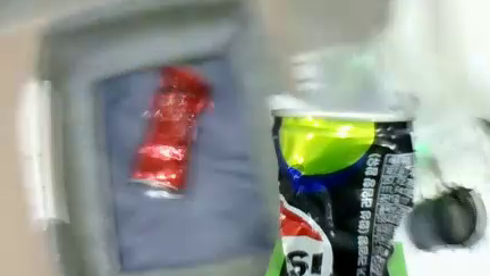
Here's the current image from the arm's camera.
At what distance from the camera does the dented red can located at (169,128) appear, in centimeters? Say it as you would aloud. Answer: thirty-eight centimetres
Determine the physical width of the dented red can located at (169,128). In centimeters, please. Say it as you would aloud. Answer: five centimetres
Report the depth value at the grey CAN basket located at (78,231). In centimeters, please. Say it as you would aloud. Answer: thirty-five centimetres
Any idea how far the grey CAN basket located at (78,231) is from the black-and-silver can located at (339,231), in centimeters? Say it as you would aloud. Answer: thirty-two centimetres
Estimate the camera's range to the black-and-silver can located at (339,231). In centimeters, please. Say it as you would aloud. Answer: twelve centimetres
